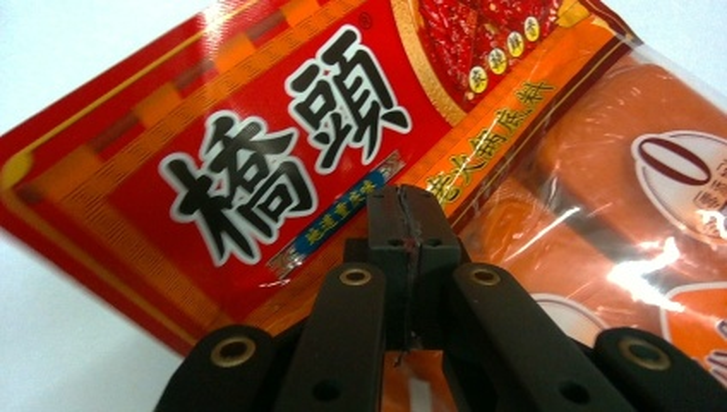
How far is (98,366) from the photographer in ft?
0.338

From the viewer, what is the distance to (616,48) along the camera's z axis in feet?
0.466

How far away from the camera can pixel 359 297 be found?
2.62 inches

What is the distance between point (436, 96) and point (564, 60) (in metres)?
0.054

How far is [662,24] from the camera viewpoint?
151 mm

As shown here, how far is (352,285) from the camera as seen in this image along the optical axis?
70 mm

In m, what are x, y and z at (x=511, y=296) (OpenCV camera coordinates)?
(0.026, 0.016, 0.066)

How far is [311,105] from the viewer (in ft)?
0.388

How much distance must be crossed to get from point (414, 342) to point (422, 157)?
0.214ft

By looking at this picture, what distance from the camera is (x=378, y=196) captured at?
100 mm

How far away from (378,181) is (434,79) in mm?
40

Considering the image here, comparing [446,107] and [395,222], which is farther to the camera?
[446,107]

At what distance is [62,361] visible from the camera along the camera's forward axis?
4.07 inches

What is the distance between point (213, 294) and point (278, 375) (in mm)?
63

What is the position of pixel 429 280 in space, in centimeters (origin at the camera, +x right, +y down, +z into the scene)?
(1.4, 1.6, 8.0)

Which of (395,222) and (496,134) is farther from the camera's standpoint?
(496,134)

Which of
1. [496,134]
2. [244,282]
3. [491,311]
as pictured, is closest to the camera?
[491,311]
